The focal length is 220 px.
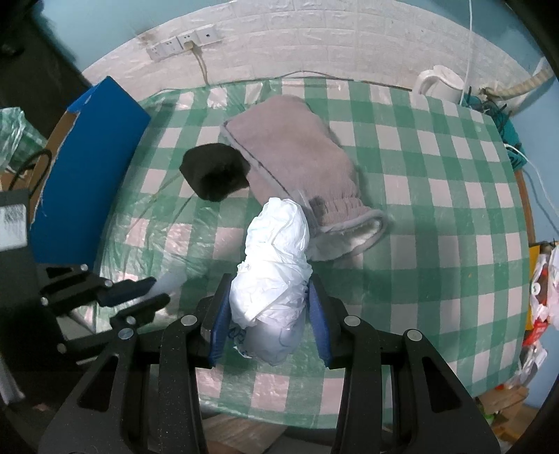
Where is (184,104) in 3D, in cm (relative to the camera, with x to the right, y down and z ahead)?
(-12.9, -18.2, 26.9)

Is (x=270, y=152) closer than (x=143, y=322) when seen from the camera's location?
No

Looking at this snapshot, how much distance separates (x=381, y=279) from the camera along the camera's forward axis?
0.180 meters

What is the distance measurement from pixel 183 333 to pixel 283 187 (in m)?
0.137

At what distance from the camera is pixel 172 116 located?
26.7 centimetres

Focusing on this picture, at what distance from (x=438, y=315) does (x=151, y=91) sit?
127.3cm

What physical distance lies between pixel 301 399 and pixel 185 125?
1.132 feet

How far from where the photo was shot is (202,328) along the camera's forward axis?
72 millimetres

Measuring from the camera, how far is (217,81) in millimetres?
762

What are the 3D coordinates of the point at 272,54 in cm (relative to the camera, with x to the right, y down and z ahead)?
(0.7, -63.2, 60.9)

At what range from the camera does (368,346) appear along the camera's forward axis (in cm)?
6.0

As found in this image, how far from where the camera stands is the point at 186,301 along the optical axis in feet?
0.654

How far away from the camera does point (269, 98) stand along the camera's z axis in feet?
0.777

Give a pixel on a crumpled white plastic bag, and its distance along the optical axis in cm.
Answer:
(276,251), 11.1 cm

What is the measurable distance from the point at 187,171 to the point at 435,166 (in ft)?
0.932

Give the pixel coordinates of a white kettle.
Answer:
(440,83)

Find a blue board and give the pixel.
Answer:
(91,168)

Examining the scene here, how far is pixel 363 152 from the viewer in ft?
0.718

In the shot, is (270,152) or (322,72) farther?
(322,72)
